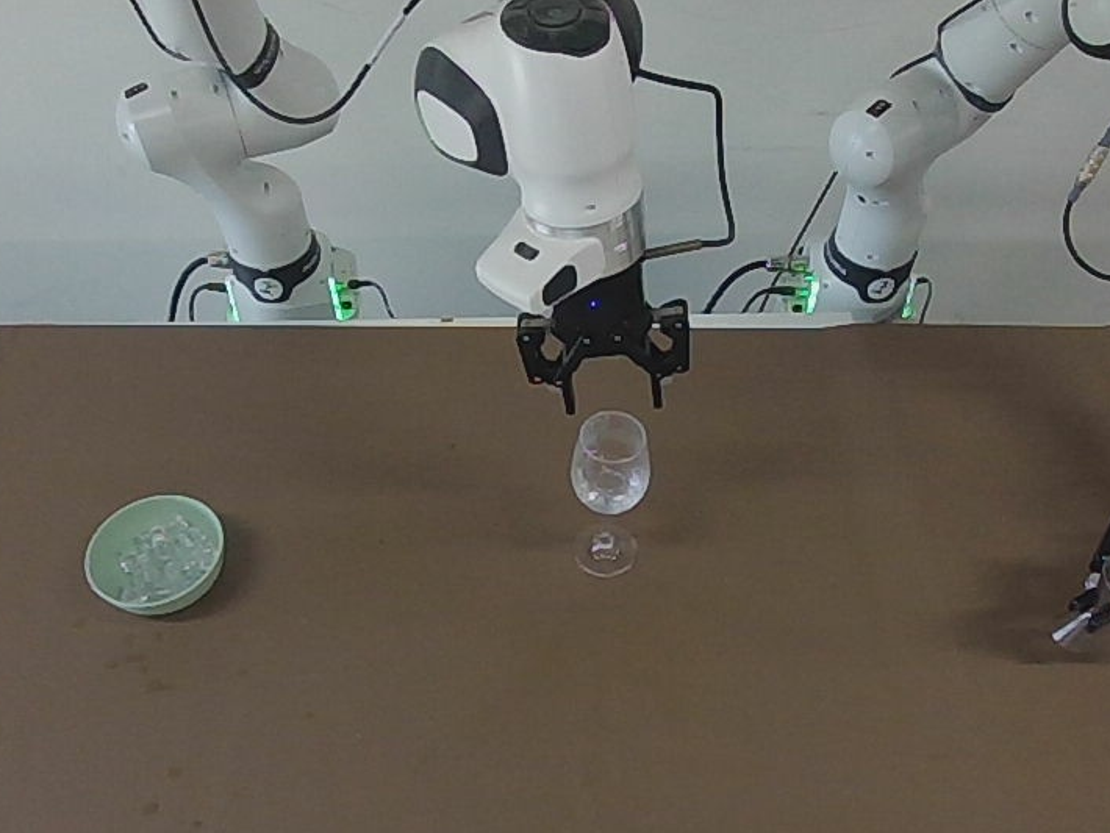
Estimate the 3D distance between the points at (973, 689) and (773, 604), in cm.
21.2
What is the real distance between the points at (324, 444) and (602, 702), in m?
0.457
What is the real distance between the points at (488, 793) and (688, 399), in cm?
53.9
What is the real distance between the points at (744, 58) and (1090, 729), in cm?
121.1
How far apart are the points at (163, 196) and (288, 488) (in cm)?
98.3
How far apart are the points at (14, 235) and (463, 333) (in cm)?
113.6
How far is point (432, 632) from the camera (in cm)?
98.7
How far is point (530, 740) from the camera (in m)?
0.919
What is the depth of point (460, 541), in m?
1.051
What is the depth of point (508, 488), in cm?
109.7
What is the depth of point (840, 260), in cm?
130.9
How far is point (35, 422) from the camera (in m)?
1.136
